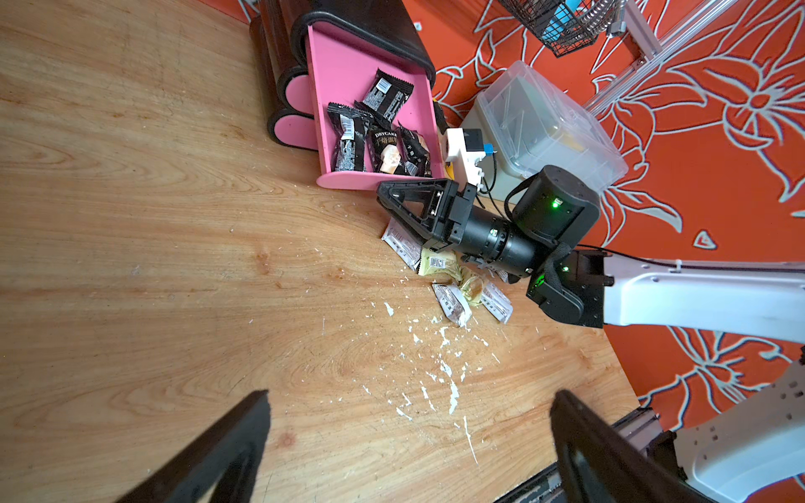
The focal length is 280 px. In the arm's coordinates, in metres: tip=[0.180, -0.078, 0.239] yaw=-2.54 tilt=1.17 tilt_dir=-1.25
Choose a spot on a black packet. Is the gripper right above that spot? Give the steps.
Black packet: pixel (350, 121)
Where the gripper would land: (267, 436)
Offset right in the picture ≈ -0.011 m (as if seen from straight overhead; perspective puts the point's pixel right of the landing spot)
Offset up in the picture ≈ 0.271 m
Picture right, in the arm's axes = (cos(yaw), sin(yaw)) = (cos(-2.54), sin(-2.54)) = (-0.824, -0.566)
Picture up, in the arm's axes = (-sin(yaw), cos(yaw)) = (0.566, -0.824)
Move = offset right × picture right + offset up × picture up = -0.011 × (-0.824, -0.566) + 0.271 × (0.566, -0.824) = (0.162, -0.217) m
Goal = tip + move = (0.180, -0.078) + (0.162, -0.217) = (0.342, -0.295) m
Length of the move = √(0.162² + (-0.217)²) = 0.271 m
Lined up (within 0.02 m)? 0.271 ≥ 0.02, so no
